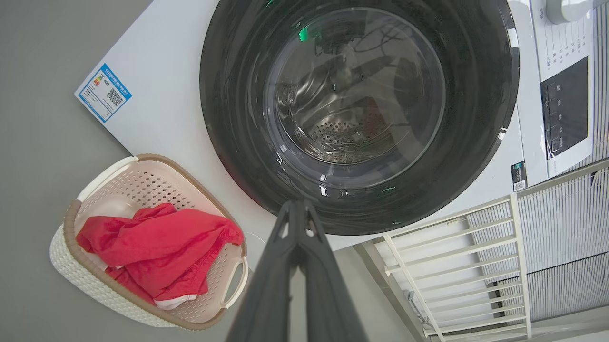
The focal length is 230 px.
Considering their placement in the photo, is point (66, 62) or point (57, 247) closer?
point (57, 247)

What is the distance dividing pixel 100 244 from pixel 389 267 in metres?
1.352

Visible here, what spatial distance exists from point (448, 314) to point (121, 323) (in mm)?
1829

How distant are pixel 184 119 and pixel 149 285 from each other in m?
0.269

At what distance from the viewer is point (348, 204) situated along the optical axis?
431 millimetres

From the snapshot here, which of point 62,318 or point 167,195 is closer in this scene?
point 62,318

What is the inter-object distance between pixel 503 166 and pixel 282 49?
0.420 meters

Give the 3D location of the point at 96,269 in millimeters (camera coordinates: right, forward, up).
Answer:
(-247, 262, -124)

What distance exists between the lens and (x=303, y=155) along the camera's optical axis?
445 millimetres

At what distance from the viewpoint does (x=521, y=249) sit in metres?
1.203

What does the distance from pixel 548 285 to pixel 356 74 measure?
78.72 inches

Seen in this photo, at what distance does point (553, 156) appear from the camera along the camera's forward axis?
385mm

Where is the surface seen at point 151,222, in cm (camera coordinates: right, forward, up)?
(-23.5, 35.0, -8.8)

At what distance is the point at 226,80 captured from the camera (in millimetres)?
333

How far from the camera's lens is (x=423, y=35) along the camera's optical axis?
0.302 meters

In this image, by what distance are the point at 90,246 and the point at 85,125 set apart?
0.252 meters

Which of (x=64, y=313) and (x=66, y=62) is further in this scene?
(x=66, y=62)

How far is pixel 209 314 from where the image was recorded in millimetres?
373

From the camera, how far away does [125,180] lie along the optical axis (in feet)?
1.230

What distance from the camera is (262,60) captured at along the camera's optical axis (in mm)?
336

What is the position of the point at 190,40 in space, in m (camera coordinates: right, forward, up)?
(-0.168, 0.334, 0.184)
